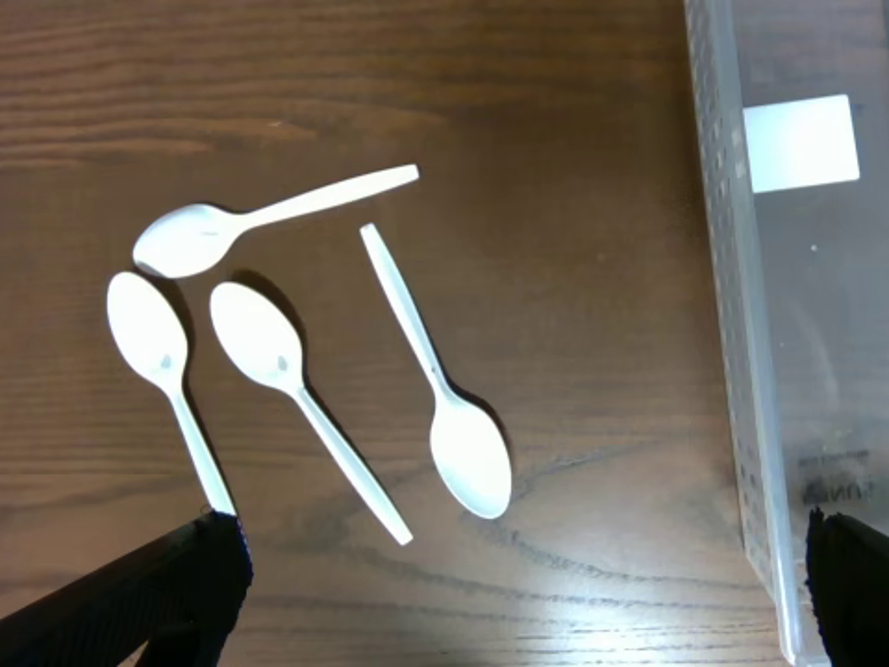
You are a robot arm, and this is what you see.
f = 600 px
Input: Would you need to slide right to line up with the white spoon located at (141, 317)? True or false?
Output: false
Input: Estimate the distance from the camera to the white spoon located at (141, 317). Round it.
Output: 33 cm
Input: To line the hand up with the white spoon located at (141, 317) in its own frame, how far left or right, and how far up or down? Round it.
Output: 21 cm left, then 6 cm down
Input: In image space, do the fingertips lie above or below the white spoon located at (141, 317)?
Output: below
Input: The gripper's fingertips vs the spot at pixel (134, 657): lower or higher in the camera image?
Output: higher
